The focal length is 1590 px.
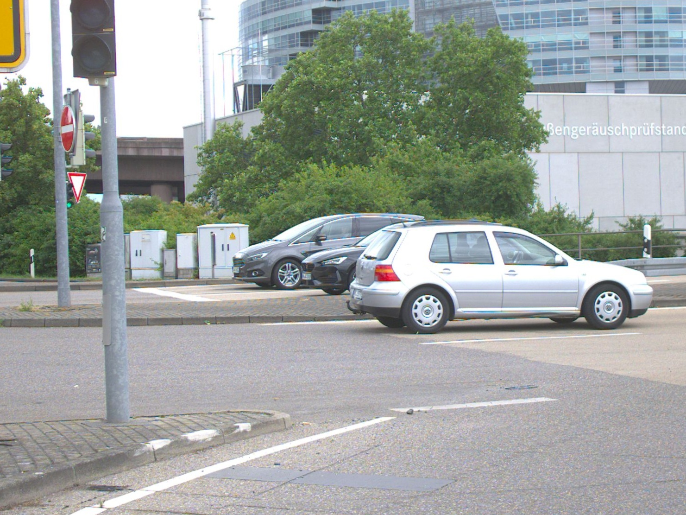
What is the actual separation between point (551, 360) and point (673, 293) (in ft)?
38.2

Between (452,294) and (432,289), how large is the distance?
0.91 ft

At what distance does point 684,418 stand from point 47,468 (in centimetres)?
553

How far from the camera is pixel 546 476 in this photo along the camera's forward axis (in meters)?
9.52

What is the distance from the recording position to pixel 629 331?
69.8 ft

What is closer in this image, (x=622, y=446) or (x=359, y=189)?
(x=622, y=446)

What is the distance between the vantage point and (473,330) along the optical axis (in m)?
21.7

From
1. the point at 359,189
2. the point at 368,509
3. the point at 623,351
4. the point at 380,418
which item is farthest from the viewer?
the point at 359,189

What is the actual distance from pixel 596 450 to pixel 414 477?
67.1 inches

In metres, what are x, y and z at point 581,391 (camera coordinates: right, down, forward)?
(2.15, 1.20, 14.36)

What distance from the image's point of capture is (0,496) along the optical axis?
7.92 metres

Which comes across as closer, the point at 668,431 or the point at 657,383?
the point at 668,431

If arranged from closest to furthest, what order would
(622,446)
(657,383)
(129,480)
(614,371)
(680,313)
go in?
(129,480) < (622,446) < (657,383) < (614,371) < (680,313)

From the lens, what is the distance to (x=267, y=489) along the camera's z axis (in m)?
8.97

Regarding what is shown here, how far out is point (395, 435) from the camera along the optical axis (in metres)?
11.6

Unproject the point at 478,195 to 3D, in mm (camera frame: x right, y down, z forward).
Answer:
(4613, -2107, 54179)

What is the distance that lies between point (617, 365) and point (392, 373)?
2396 mm

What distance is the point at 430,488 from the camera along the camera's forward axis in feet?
29.4

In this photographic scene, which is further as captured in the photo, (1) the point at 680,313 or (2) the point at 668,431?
(1) the point at 680,313

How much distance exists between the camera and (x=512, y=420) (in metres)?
12.3

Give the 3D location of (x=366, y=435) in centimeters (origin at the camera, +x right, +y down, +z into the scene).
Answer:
(17, 128, 1154)

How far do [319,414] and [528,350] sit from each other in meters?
6.19

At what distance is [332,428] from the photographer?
39.2ft
